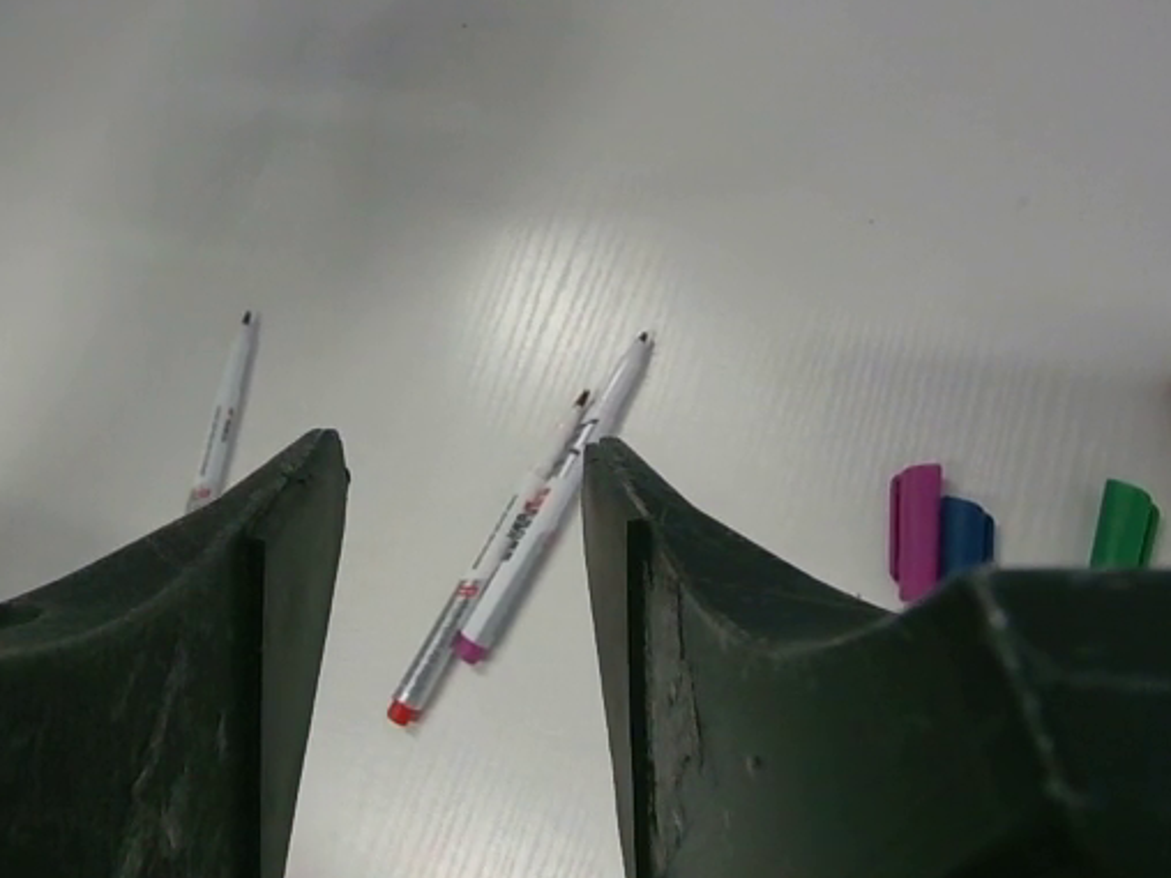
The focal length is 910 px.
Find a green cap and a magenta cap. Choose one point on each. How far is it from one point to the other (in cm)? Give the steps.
Green cap: pixel (1123, 524), depth ~ 25.1 cm
Magenta cap: pixel (916, 524), depth ~ 27.0 cm
Offset across the image ~ 5.0 cm
Depth offset = 27.0 - 25.1 = 1.9 cm
Distance = sqrt(offset across the image**2 + depth offset**2) = sqrt(5.0**2 + 1.9**2) = 5.3 cm
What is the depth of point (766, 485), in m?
0.30
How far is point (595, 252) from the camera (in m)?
0.35
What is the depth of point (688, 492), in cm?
30.7
